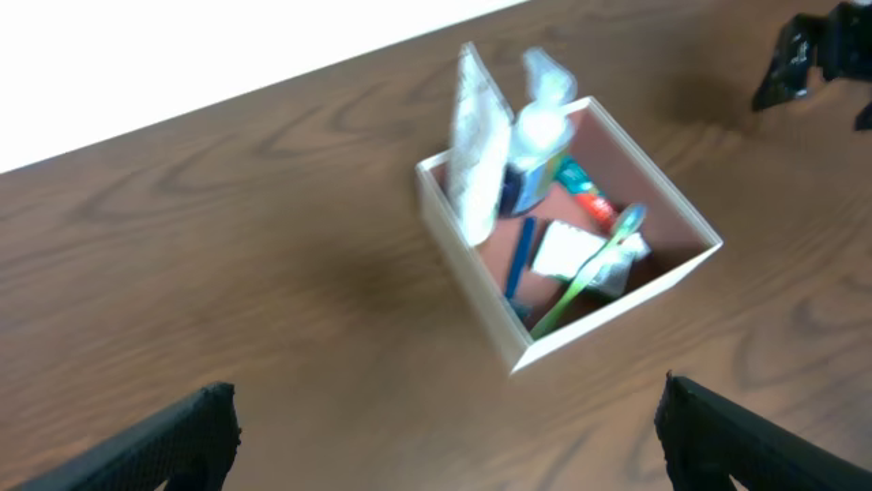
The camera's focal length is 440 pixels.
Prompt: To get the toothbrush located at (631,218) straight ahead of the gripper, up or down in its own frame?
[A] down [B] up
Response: [A]

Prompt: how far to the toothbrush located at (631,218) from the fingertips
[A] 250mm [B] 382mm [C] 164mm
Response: [B]

